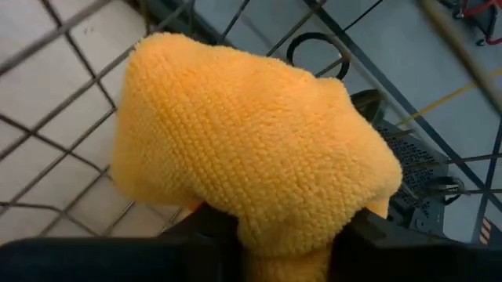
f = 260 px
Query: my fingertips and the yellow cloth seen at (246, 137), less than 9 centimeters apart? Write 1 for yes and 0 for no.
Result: 1
